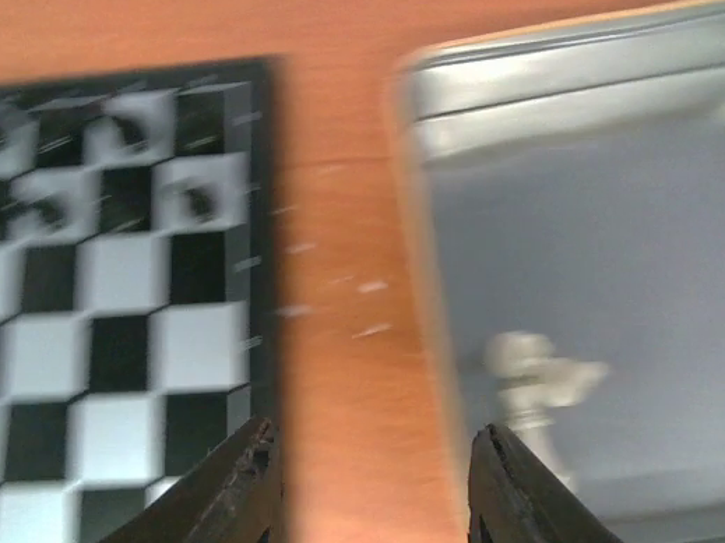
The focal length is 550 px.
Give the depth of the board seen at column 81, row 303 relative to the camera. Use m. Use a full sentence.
In this image, the depth of the board seen at column 81, row 303 is roughly 0.221 m.
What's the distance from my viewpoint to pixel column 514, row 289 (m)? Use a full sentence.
Seen from the camera, pixel column 514, row 289 lies at a depth of 0.217 m.
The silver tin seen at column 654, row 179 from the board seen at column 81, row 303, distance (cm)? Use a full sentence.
The actual distance between the silver tin seen at column 654, row 179 and the board seen at column 81, row 303 is close to 23.8 cm.
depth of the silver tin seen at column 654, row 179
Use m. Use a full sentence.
From the viewpoint of this photo, the silver tin seen at column 654, row 179 is 0.220 m away.
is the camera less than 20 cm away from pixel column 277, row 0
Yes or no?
no
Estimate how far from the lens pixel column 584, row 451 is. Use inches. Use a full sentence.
Pixel column 584, row 451 lies at roughly 8.0 in from the camera.
